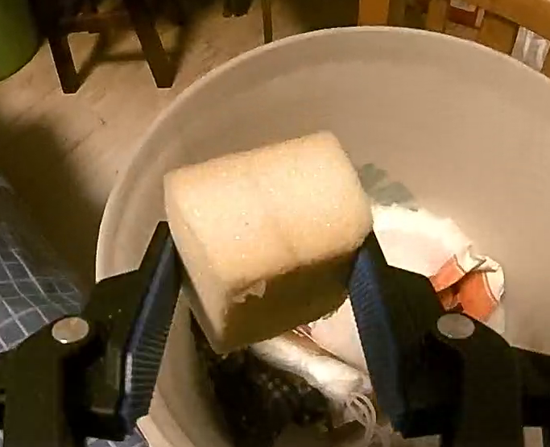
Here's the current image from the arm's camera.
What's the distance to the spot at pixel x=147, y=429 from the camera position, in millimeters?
Roughly 169 mm
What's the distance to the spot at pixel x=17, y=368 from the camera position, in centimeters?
Roughly 7.0 cm
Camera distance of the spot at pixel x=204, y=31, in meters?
Roughly 1.150 m
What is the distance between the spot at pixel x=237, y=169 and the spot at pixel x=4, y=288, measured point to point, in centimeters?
Roughly 19.1 cm
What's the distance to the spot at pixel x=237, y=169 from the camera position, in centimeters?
Roughly 10.9 cm
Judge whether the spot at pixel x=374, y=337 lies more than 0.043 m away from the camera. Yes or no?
Yes
